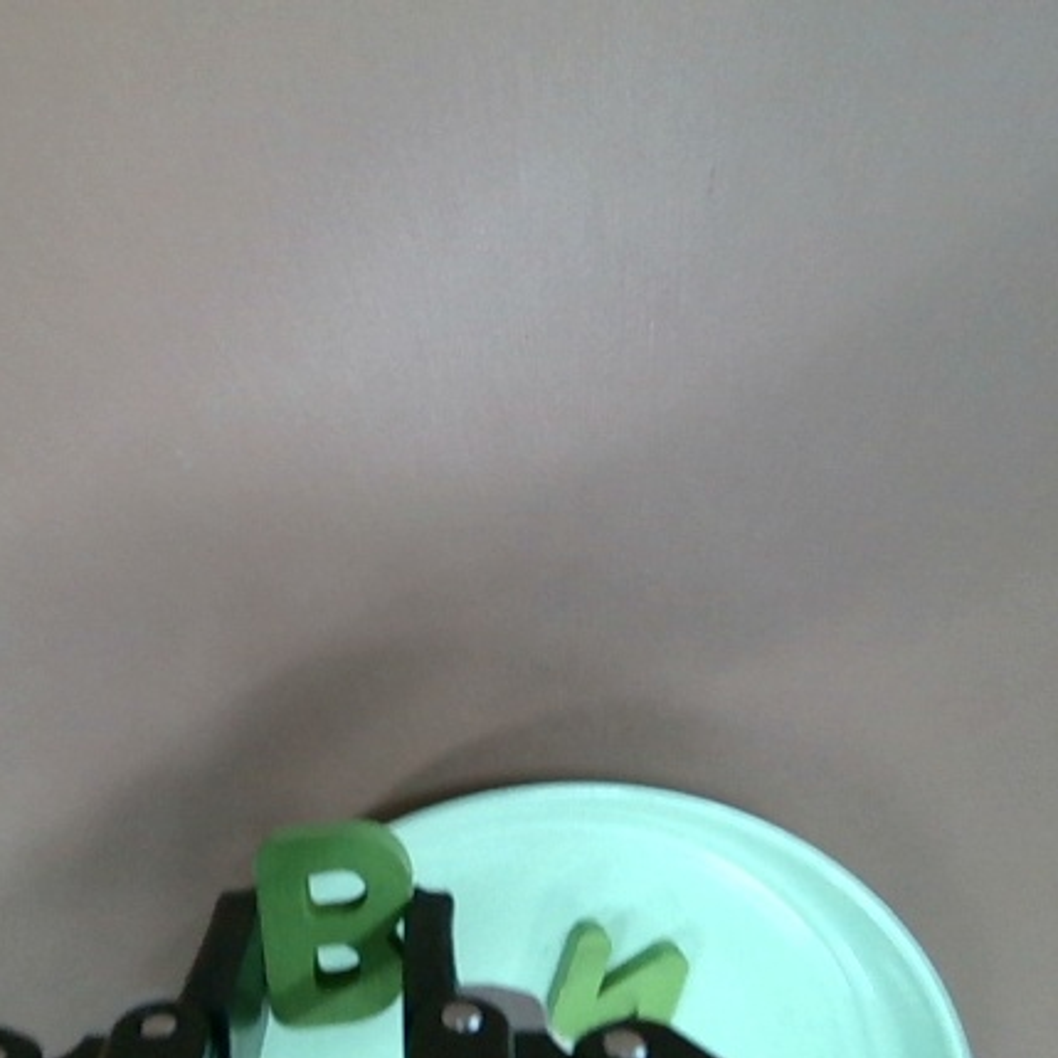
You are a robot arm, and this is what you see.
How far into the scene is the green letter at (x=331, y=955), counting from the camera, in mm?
158 millimetres.

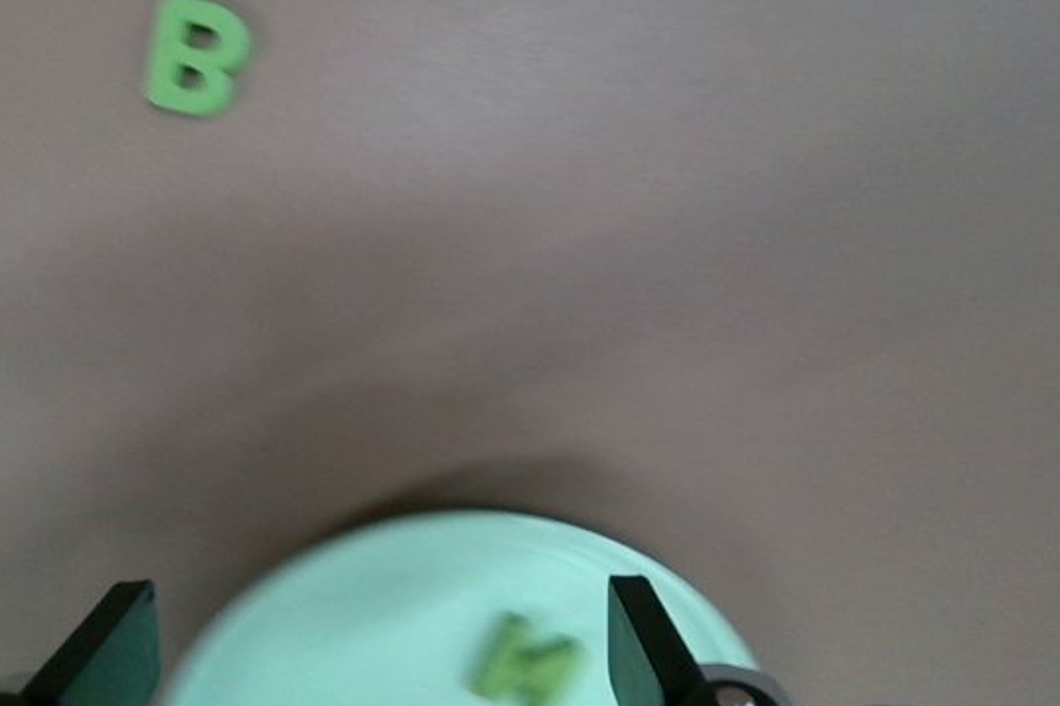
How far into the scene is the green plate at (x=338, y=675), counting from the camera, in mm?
253 millimetres.

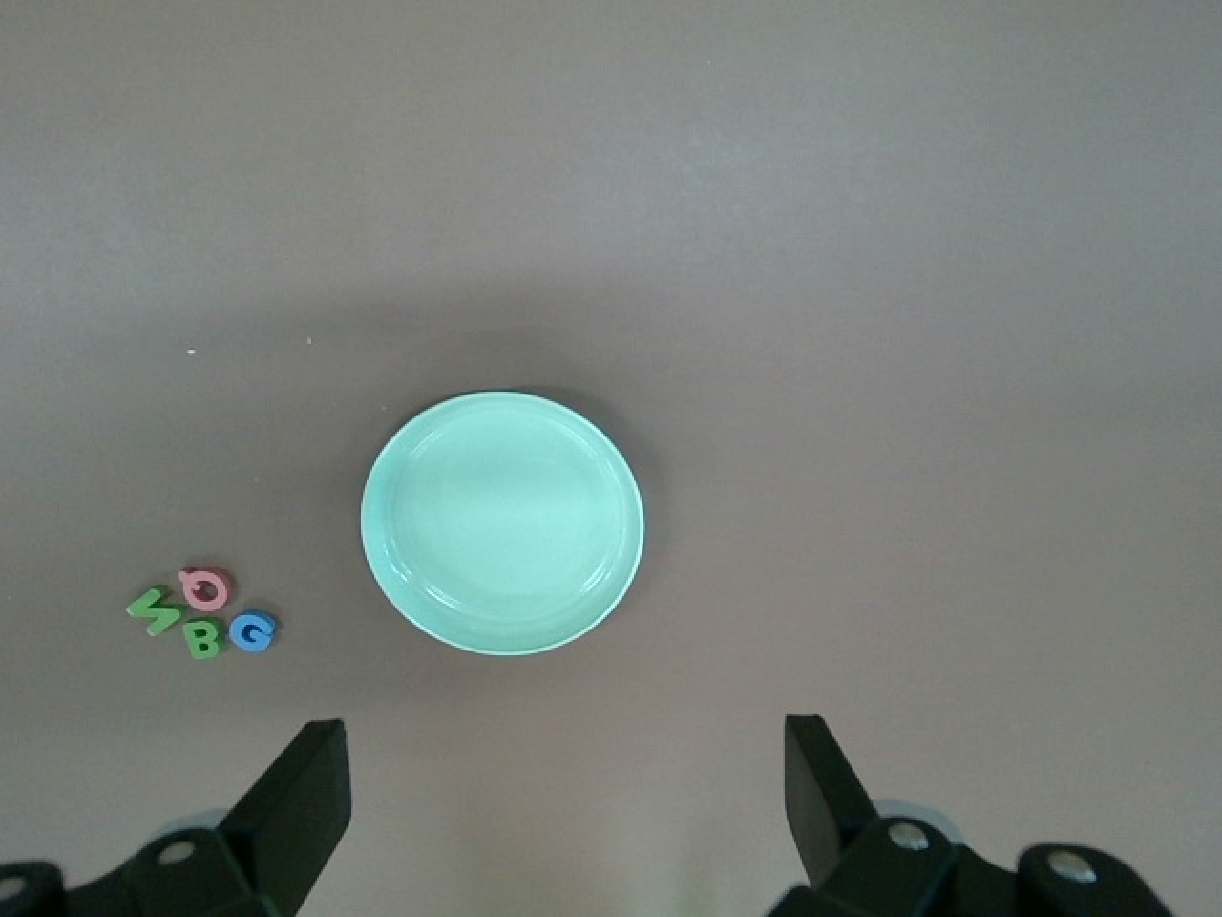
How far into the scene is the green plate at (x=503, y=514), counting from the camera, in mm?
539 millimetres.

